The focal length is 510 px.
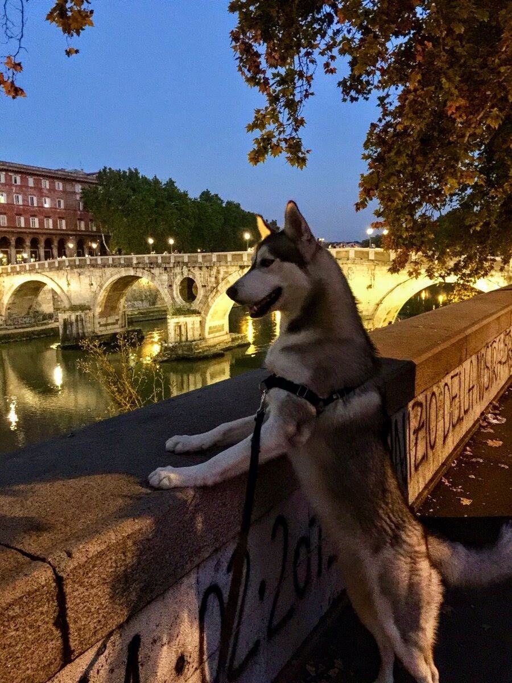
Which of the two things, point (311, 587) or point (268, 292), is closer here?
point (268, 292)

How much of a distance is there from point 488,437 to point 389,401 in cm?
262

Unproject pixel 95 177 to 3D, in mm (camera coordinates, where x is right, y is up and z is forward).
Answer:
(-20349, 20709, 64688)

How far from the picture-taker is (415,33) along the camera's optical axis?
5230 millimetres

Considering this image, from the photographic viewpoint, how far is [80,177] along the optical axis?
200ft

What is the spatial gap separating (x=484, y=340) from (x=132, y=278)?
3754 centimetres

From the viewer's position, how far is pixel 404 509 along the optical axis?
72.9 inches

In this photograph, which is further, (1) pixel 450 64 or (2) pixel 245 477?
(1) pixel 450 64

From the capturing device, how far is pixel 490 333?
5129mm

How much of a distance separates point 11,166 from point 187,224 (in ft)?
70.1

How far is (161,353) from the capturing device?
1192 inches

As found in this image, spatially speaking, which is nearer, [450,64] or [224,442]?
[224,442]

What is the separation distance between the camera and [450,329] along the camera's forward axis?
419 centimetres

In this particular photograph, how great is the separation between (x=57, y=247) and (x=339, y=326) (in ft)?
214

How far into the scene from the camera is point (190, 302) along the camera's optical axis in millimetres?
40406

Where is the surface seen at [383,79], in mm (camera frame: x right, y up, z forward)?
(1330, 2734, 5344)

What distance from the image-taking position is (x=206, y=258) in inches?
1363

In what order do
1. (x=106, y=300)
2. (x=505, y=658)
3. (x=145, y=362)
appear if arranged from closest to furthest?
(x=505, y=658)
(x=145, y=362)
(x=106, y=300)

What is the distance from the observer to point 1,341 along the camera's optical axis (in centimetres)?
3634

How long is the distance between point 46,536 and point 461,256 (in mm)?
10558

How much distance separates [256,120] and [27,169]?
195ft

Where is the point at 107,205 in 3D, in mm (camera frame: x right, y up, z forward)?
(-15347, 14051, 52906)

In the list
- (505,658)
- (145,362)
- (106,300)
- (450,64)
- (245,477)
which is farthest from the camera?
(106,300)
